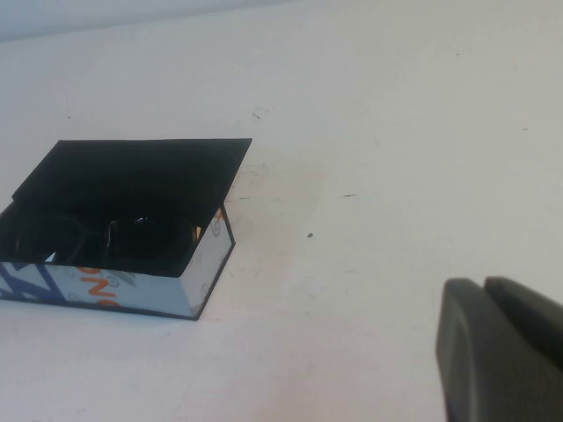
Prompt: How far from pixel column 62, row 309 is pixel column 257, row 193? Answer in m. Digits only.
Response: 0.159

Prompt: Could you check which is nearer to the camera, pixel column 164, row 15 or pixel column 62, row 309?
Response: pixel column 62, row 309

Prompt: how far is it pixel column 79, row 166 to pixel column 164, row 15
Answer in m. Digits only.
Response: 0.432

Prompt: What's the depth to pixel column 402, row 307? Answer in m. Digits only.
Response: 0.296

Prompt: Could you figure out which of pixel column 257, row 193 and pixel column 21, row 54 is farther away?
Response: pixel column 21, row 54

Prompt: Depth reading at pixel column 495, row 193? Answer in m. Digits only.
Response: 0.353

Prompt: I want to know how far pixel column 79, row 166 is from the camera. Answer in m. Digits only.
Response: 0.395

